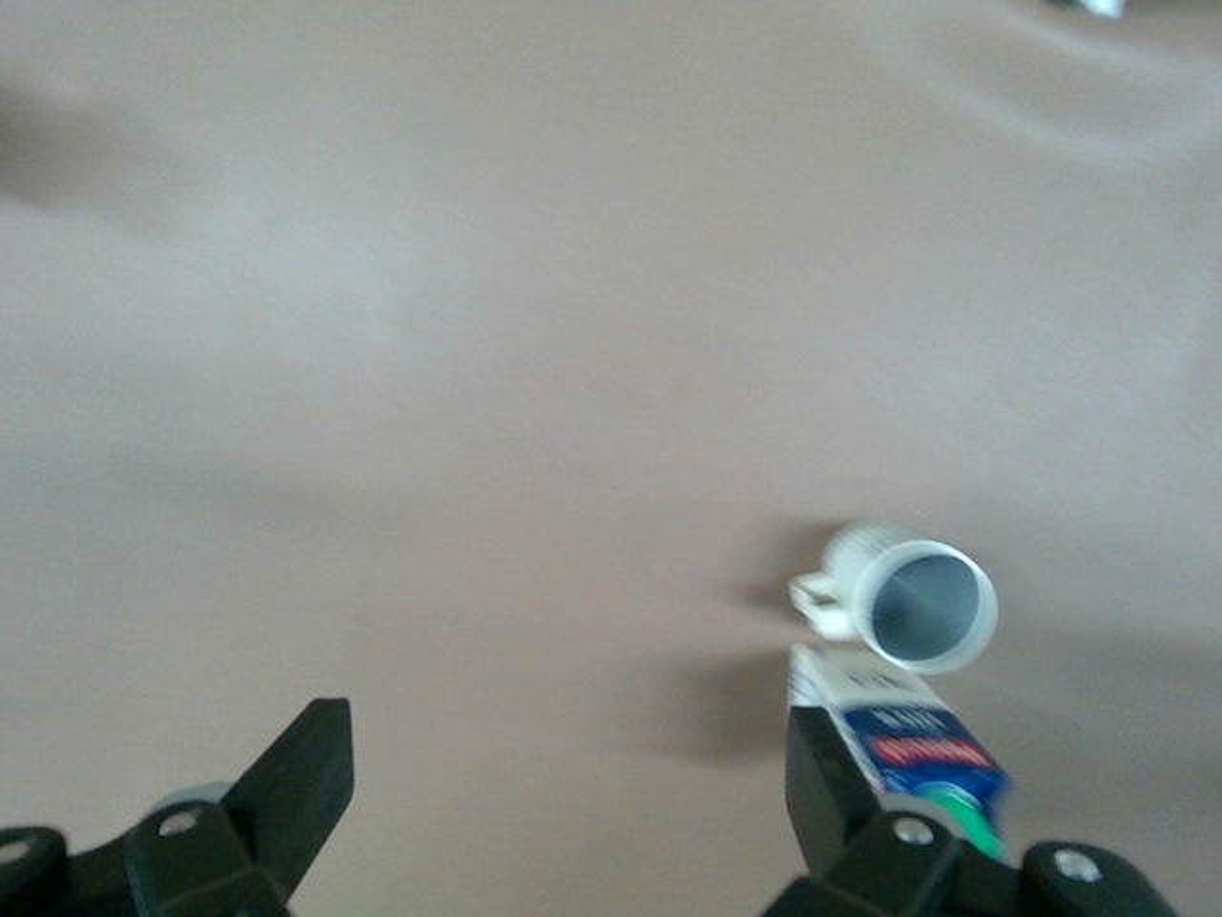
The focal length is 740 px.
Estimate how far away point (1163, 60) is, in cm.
51.7
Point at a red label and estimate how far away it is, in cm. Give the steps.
Pixel: (902, 753)
Edges: (871, 750), (985, 753)
Size in pixels = √((985 - 871)² + (753 - 750)²) = 114 px
True size ≈ 6.1 cm
Distance = focal length × true size / size in pixels = 740 × 6.1 / 114 = 39.6 cm
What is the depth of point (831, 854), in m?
0.117
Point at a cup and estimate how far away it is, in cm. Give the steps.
Pixel: (863, 593)
Edges: (823, 566), (993, 630)
Size in pixels = √((993 - 823)² + (630 - 566)²) = 182 px
True size ≈ 12.5 cm
Distance = focal length × true size / size in pixels = 740 × 12.5 / 182 = 50.8 cm
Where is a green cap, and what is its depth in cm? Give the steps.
Pixel: (965, 801)
Edges: (930, 783), (1003, 847)
Size in pixels = √((1003 - 930)² + (847 - 783)²) = 97 px
True size ≈ 4.7 cm
Distance = focal length × true size / size in pixels = 740 × 4.7 / 97 = 35.9 cm
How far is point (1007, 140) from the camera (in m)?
0.524
